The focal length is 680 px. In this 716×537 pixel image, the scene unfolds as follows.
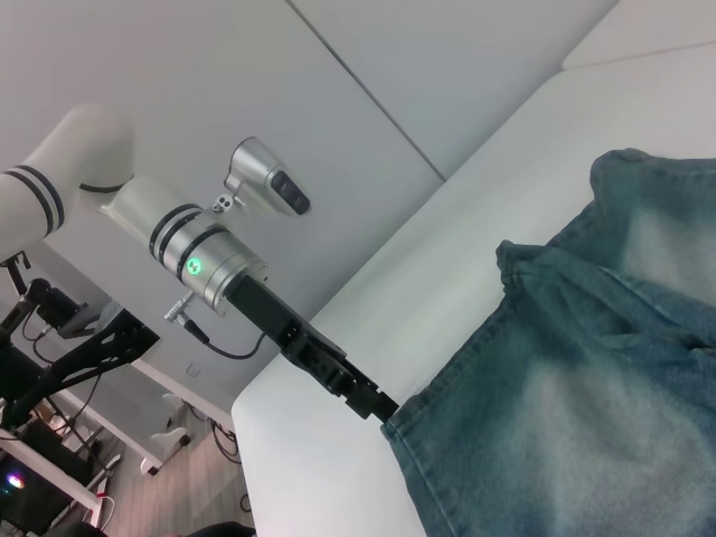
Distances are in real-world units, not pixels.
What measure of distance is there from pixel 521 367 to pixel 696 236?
14.0cm

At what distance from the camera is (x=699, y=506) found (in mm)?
309

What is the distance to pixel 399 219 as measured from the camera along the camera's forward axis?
2.906ft

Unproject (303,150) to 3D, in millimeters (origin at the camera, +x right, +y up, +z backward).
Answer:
(-75, 146, -825)

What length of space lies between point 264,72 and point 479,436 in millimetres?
516

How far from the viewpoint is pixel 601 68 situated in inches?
30.50

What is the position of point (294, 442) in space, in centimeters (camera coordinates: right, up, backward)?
(-6.7, -16.3, -64.4)

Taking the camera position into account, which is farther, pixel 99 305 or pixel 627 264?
pixel 99 305

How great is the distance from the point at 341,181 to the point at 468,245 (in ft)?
0.750

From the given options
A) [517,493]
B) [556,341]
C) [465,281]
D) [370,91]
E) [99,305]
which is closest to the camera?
[517,493]

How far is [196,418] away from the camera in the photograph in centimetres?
347.7

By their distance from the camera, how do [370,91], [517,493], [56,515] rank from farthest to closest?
[56,515] → [370,91] → [517,493]

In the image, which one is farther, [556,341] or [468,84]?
[468,84]

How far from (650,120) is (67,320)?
71.53 inches

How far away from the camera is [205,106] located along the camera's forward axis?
77.8 centimetres

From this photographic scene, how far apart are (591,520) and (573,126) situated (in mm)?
469

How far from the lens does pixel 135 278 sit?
79.9 centimetres

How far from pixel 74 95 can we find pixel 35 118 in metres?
0.047

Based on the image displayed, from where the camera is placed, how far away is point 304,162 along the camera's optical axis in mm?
830

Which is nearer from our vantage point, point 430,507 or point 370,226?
point 430,507

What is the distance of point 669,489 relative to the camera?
32.6cm

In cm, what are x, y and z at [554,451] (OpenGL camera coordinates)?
(11.0, -10.5, -39.6)

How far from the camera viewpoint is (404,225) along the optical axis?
876 mm
